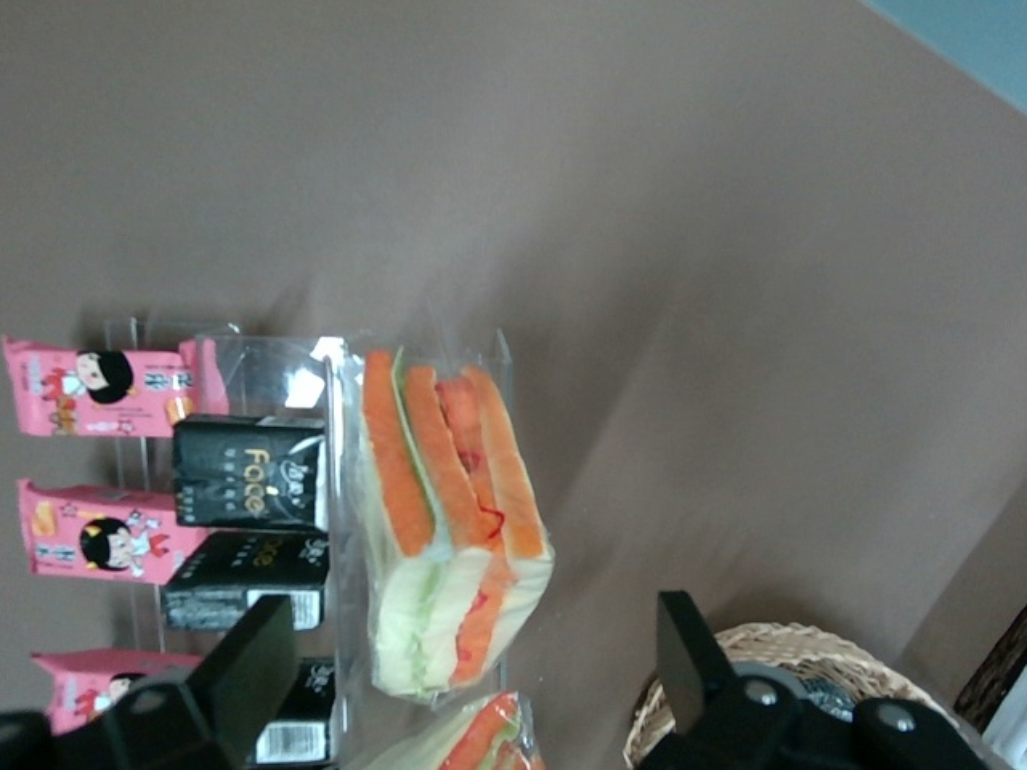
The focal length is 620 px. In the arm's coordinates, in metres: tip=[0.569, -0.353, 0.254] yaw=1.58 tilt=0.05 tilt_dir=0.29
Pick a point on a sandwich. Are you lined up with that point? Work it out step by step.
Sandwich: pixel (451, 530)
Going straight down, the gripper lands at: (483, 576)
Offset right in the image ~ -0.008 m
Offset up in the image ~ 0.014 m
Image right, in the arm's axes = (cos(yaw), sin(yaw)) = (cos(1.58), sin(1.58)) = (-0.009, 1.000)
Image up, in the arm's axes = (-sin(yaw), cos(yaw)) = (-1.000, -0.009)
Move = offset right * image right + offset up * image up = -0.008 * (-0.009, 1.000) + 0.014 * (-1.000, -0.009) = (-0.014, -0.008) m
Target = tip + move = (0.569, -0.353) + (-0.014, -0.008) = (0.555, -0.361) m
Length of the move = sqrt((-0.014)**2 + (-0.008)**2) = 0.016 m
Lined up (within 0.02 m)? 0.016 < 0.02, so yes
